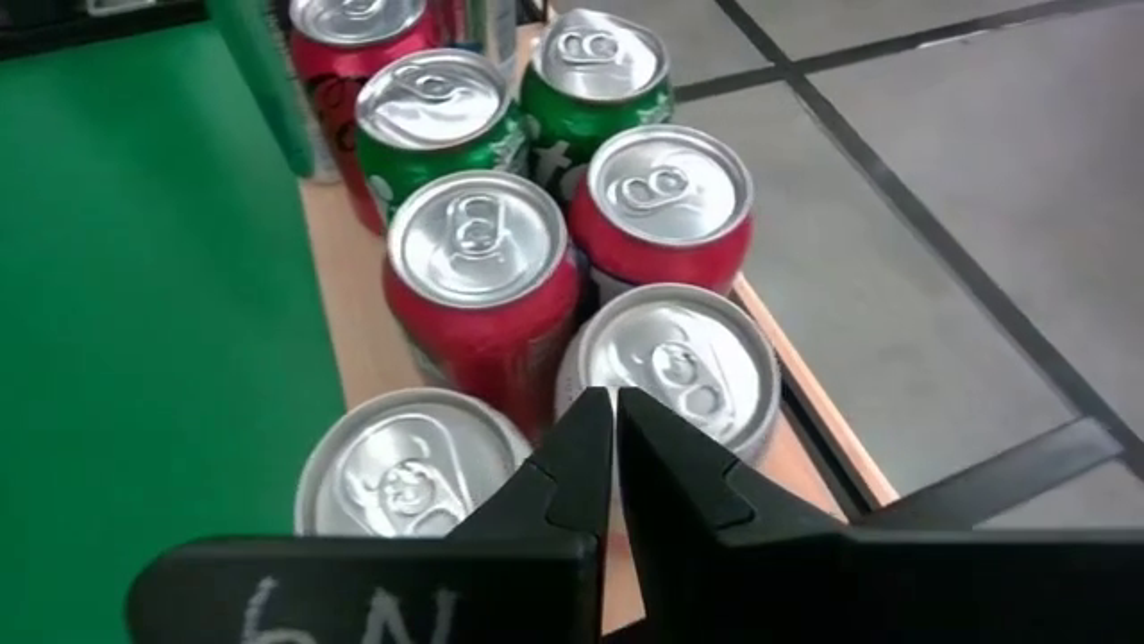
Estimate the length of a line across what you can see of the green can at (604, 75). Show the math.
Actual span ≈ 6.4 cm
Edge pixels: (530, 136), (655, 35)
Apparent span = sqrt((655 - 530)^2 + (136 - 35)^2) = 161 px
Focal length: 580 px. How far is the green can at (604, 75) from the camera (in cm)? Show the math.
Distance = focal length * actual span / apparent span = 580 * 6.4 / 161 = 23.1 cm
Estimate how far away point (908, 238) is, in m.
1.43
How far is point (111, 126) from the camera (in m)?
0.43
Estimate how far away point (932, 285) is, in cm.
136.0
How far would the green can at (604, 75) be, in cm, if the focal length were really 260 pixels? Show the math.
Distance = focal length * actual span / apparent span = 260 * 6.4 / 161 = 10.3 cm
